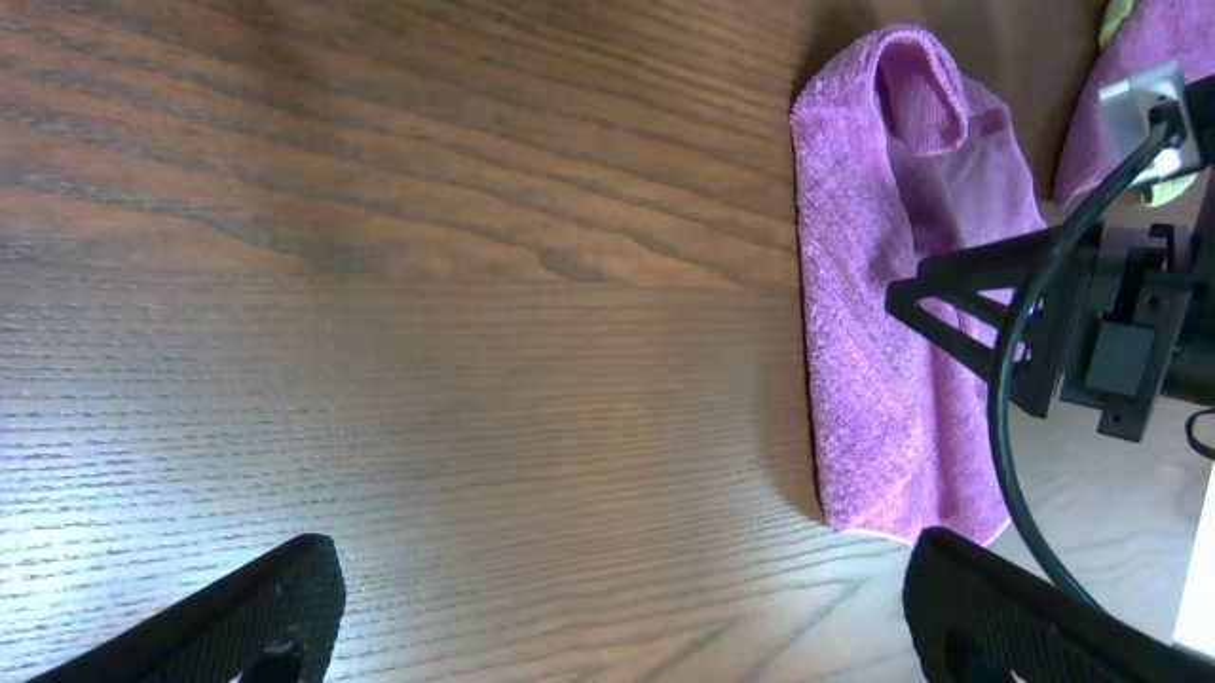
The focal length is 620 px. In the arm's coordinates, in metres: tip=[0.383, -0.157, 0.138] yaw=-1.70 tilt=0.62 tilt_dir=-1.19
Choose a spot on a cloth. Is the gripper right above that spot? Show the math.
Cloth: pixel (914, 171)
Going straight down, the gripper lands at: (390, 375)
Error right in the picture: about 0.266 m
Error up in the picture: about 0.087 m
Picture right, in the arm's axes = (cos(yaw), sin(yaw)) = (cos(-1.70), sin(-1.70)) = (-0.129, -0.992)
Picture up, in the arm's axes = (-sin(yaw), cos(yaw)) = (0.992, -0.129)
Move = error right * picture right + error up * picture up = 0.266 * (-0.129, -0.992) + 0.087 * (0.992, -0.129) = (0.052, -0.275) m
Goal = tip + move = (0.383, -0.157) + (0.052, -0.275) = (0.435, -0.432) m
Length of the move = sqrt(0.052^2 + (-0.275)^2) = 0.280 m
Lined up (within 0.02 m)? 0.280 >= 0.02, so no
